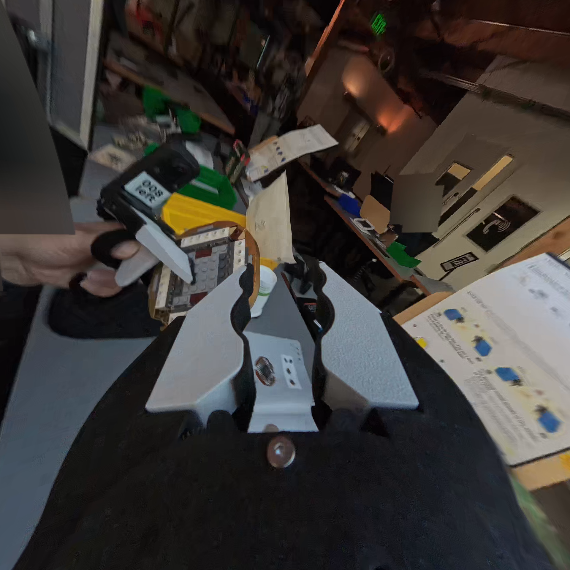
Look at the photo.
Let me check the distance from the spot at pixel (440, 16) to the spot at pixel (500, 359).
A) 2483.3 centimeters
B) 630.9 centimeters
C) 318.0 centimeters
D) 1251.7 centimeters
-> B
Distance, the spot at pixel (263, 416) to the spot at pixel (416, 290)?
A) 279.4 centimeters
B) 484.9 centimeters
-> B
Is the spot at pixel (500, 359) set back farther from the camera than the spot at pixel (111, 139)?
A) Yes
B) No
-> B
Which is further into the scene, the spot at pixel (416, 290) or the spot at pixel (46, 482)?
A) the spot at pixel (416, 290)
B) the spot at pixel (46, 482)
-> A
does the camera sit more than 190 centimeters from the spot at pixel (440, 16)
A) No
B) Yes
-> B
